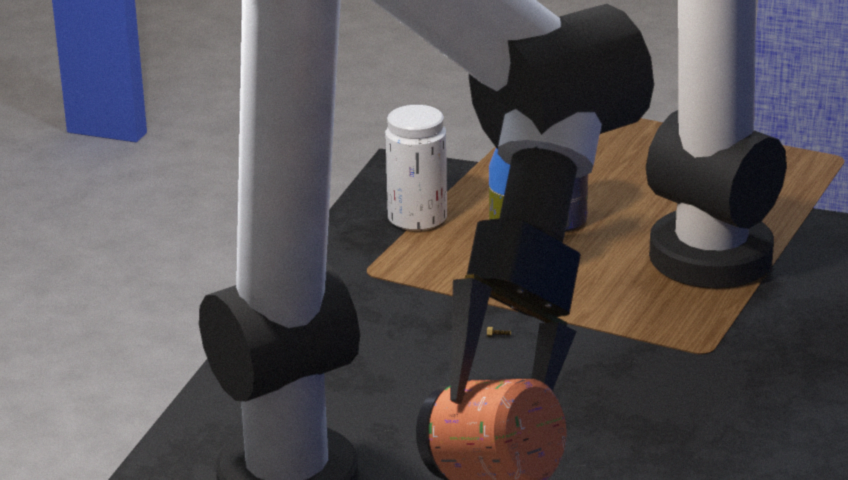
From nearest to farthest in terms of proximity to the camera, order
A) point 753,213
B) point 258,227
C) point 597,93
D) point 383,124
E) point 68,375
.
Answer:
1. point 597,93
2. point 258,227
3. point 753,213
4. point 68,375
5. point 383,124

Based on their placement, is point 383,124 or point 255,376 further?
point 383,124

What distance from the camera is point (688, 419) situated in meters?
2.006

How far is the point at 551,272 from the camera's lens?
156.1cm

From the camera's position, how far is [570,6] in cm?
463.6

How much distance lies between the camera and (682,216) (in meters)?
2.243

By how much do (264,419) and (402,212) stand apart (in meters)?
0.566

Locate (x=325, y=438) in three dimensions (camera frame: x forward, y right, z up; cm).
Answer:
(187.6, -9.3, -18.8)

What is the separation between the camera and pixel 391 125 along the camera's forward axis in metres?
2.309

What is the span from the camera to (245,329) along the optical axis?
1.758 m

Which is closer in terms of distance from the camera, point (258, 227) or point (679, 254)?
point (258, 227)

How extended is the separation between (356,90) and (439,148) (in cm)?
194.2

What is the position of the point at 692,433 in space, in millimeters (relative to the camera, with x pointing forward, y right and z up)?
(1984, 268, -193)

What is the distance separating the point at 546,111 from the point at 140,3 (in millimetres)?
3263

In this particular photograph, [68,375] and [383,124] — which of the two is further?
[383,124]

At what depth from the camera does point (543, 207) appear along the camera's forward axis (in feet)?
5.125

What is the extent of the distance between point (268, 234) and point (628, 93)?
340 mm

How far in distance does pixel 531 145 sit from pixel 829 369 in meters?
0.644

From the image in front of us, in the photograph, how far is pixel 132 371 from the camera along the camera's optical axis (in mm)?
3273

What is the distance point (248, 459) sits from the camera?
1874 millimetres

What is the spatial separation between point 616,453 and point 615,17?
52.2 cm

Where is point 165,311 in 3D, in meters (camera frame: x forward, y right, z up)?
(3.441, -0.448, -0.124)

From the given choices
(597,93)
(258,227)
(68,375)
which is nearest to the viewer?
(597,93)
